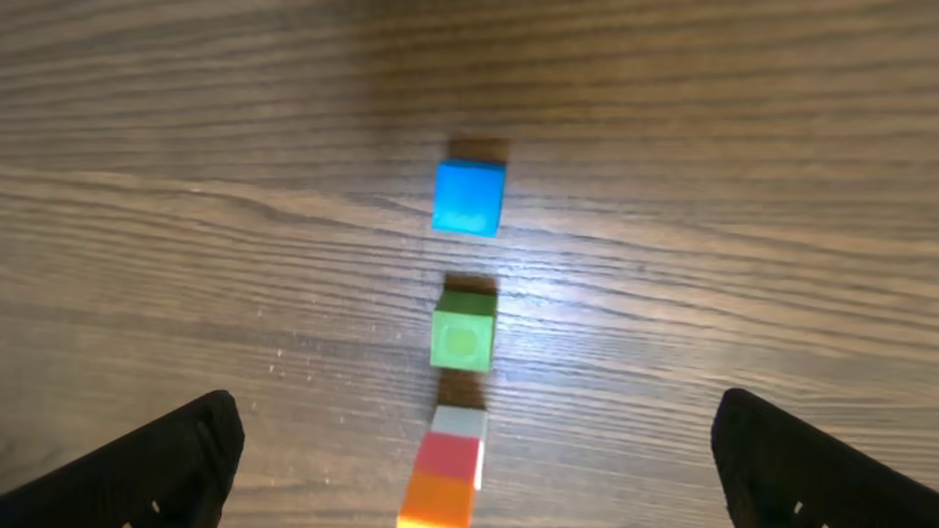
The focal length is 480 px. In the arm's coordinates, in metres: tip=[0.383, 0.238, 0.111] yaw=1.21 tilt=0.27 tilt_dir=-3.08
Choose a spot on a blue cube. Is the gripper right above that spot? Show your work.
Blue cube: pixel (470, 195)
Spot straight below the gripper: (502, 268)
Error right in the picture ≈ -0.013 m
Error up in the picture ≈ 0.035 m
Picture right, in the arm's axes = (cos(yaw), sin(yaw)) = (cos(1.21), sin(1.21)) = (0.353, 0.936)
Picture up, in the arm's axes = (-sin(yaw), cos(yaw)) = (-0.936, 0.353)
Move = error right * picture right + error up * picture up = -0.013 * (0.353, 0.936) + 0.035 * (-0.936, 0.353) = (-0.037, 0.000) m
New position = tip + move = (0.383, 0.238) + (-0.037, 0.000) = (0.346, 0.238) m
Length of the move = sqrt((-0.037)^2 + 0.000^2) = 0.037 m
Lined up (within 0.02 m)? 0.037 >= 0.02, so no
